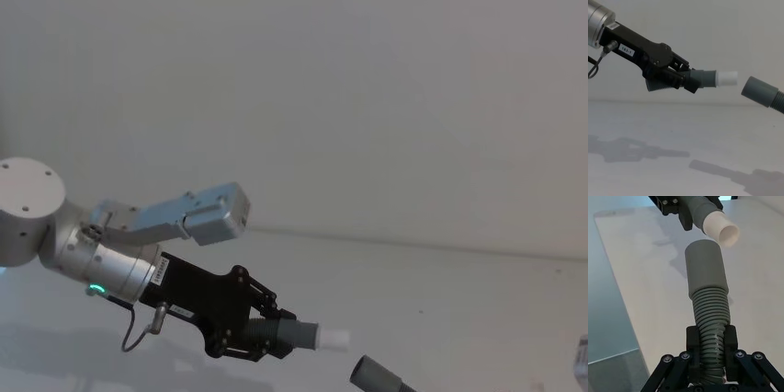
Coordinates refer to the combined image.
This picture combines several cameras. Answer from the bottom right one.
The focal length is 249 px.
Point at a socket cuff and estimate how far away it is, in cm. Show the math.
Pixel: (705, 266)
Opposite edges: (687, 270), (723, 264)
Apparent span = √((723 - 687)² + (270 - 264)²) = 36 px
Actual span ≈ 2.8 cm
Depth = focal length · actual span / apparent span = 249 · 2.8 / 36 = 19.4 cm
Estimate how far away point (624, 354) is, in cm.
131.4
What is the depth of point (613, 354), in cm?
129.9
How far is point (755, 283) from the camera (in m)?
0.474
